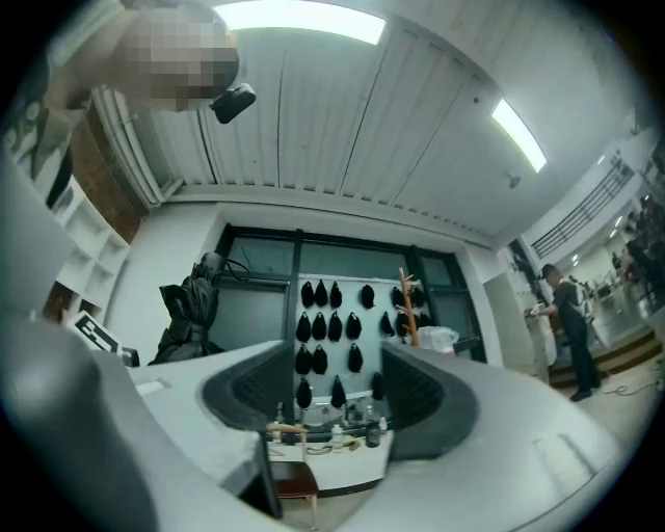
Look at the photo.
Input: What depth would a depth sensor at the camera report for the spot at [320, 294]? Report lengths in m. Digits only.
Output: 1.61
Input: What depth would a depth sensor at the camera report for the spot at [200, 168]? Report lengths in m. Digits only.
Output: 1.29
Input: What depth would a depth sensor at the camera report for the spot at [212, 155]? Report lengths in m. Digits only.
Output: 1.20
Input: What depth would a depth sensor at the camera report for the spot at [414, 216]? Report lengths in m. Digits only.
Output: 2.03
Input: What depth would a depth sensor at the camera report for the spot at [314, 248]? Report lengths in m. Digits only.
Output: 2.02
